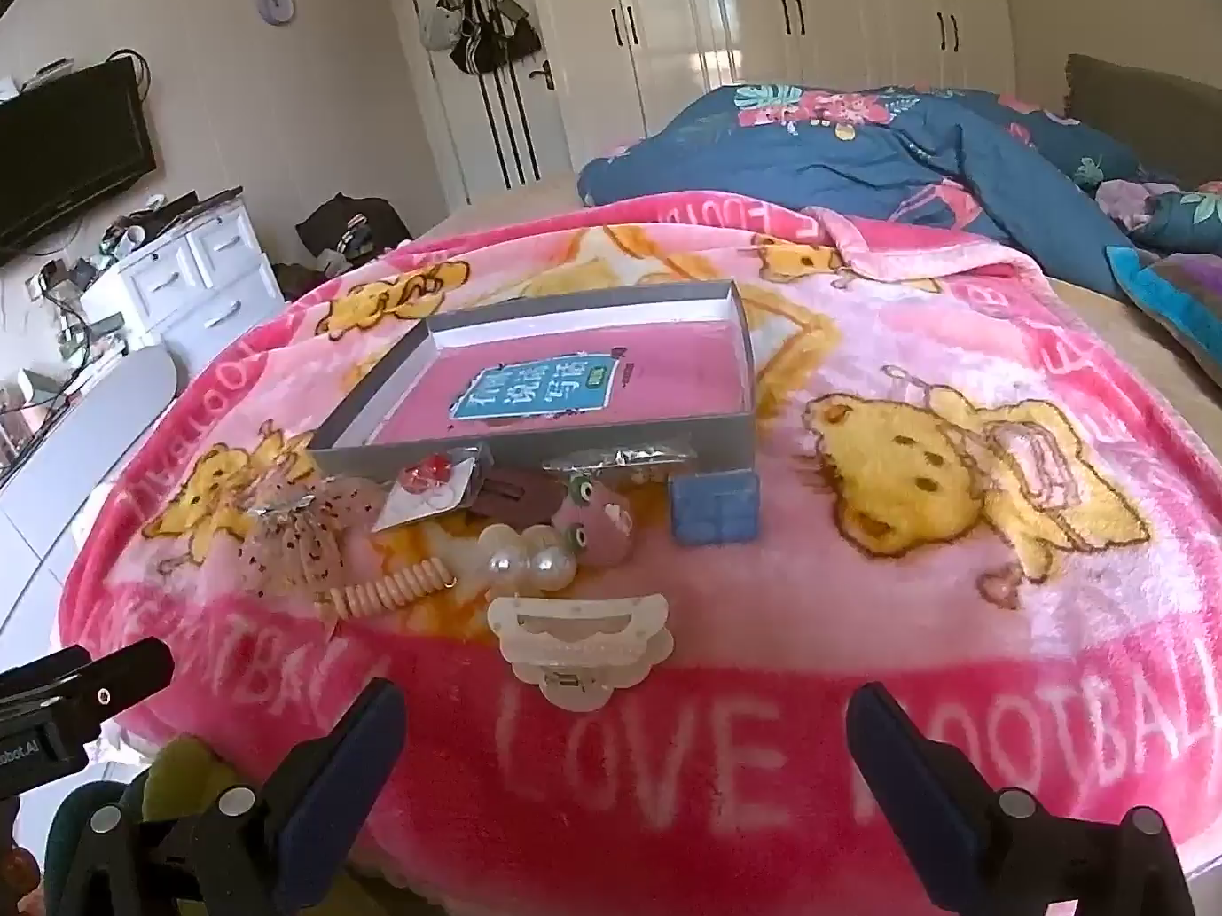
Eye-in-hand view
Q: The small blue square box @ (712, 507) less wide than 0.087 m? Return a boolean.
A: True
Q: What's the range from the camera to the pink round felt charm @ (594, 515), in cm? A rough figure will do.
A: 26 cm.
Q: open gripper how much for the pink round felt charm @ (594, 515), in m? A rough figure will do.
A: 0.04 m.
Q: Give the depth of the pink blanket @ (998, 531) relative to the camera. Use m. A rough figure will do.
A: 0.23 m.
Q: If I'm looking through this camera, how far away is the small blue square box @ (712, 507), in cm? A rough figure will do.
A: 26 cm.
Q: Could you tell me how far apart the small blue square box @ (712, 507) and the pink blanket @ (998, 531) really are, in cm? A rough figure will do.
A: 15 cm.
